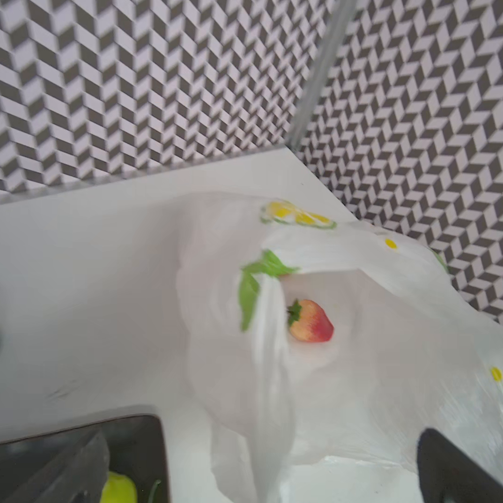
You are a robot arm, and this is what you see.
- Is the gripper going to be short of the red fruit at (309, 323) even after moving 5 inches in the direction it points?
= Yes
- What would it take, sideways and vertically, for the arm to point at the yellow-green fruit at (120, 493)? [inches] Leave out the unit. Use signs: + is left and up.
= [4.4, -7.4]
- Tell me whether the red fruit at (309, 323) is left or right of the end effector.
= right
- Tell me whether the plastic bag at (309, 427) sits left of the fingers.
= No
- What's the depth of the yellow-green fruit at (120, 493) in this frame? [inches] Leave out the unit.
= 10.2
- Along the gripper's pointing direction, would the plastic bag lie beyond a 4 inches advance?
= Yes
